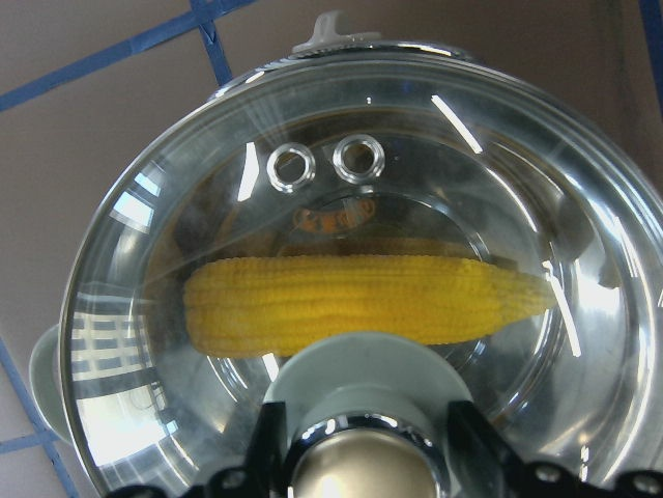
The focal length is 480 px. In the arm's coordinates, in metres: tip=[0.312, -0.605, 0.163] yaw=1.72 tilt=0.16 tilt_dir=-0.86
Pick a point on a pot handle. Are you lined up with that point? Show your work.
Pot handle: at (47, 396)
Going straight down, the gripper lands at: (385, 294)
Error right in the picture ≈ -0.155 m
Error up in the picture ≈ -0.019 m
Picture right, in the arm's axes = (cos(yaw), sin(yaw)) = (cos(1.72), sin(1.72)) = (-0.149, 0.989)
Picture up, in the arm's axes = (-sin(yaw), cos(yaw)) = (-0.989, -0.149)
Move = error right × picture right + error up × picture up = -0.155 × (-0.149, 0.989) + (-0.019) × (-0.989, -0.149) = (0.042, -0.150) m
Goal = tip + move = (0.312, -0.605) + (0.042, -0.150) = (0.354, -0.755) m
Length of the move = √(0.042² + (-0.150)²) = 0.156 m
Lined up (within 0.02 m)? 0.156 ≥ 0.02, so no
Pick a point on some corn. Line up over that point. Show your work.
Corn: at (252, 306)
Going straight down, the gripper lands at: (385, 294)
Error right in the picture ≈ -0.060 m
Error up in the picture ≈ 0.020 m, ignoring height (the point only appears below the landing spot because of the viewpoint)
Picture right, in the arm's axes = (cos(yaw), sin(yaw)) = (cos(1.72), sin(1.72)) = (-0.149, 0.989)
Picture up, in the arm's axes = (-sin(yaw), cos(yaw)) = (-0.989, -0.149)
Move = error right × picture right + error up × picture up = -0.060 × (-0.149, 0.989) + 0.020 × (-0.989, -0.149) = (-0.011, -0.062) m
Goal = tip + move = (0.312, -0.605) + (-0.011, -0.062) = (0.301, -0.667) m
Length of the move = √((-0.011)² + (-0.062)²) = 0.063 m
Already lined up (within 0.02 m)? 0.063 ≥ 0.02, so no
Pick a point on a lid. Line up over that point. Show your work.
Lid: at (284, 184)
Going straight down, the gripper lands at: (385, 294)
Error right in the picture ≈ -0.042 m
Error up in the picture ≈ 0.077 m
Picture right, in the arm's axes = (cos(yaw), sin(yaw)) = (cos(1.72), sin(1.72)) = (-0.149, 0.989)
Picture up, in the arm's axes = (-sin(yaw), cos(yaw)) = (-0.989, -0.149)
Move = error right × picture right + error up × picture up = -0.042 × (-0.149, 0.989) + 0.077 × (-0.989, -0.149) = (-0.070, -0.053) m
Goal = tip + move = (0.312, -0.605) + (-0.070, -0.053) = (0.242, -0.658) m
Length of the move = √((-0.070)² + (-0.053)²) = 0.088 m
Already lined up (within 0.02 m)? 0.088 ≥ 0.02, so no
